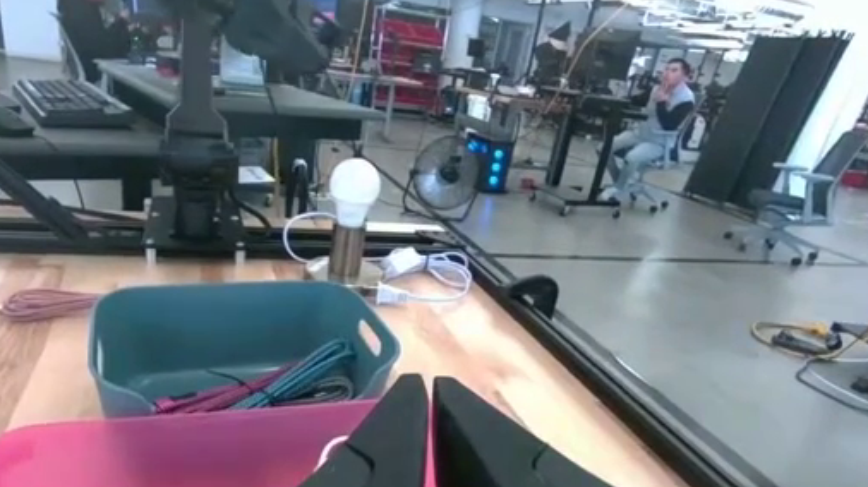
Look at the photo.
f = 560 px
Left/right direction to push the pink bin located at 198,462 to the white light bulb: right.
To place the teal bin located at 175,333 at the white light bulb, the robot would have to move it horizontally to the right in the image.
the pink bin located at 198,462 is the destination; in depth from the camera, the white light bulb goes closer
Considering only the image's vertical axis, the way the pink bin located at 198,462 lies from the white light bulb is down.
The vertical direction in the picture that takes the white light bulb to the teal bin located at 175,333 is down.
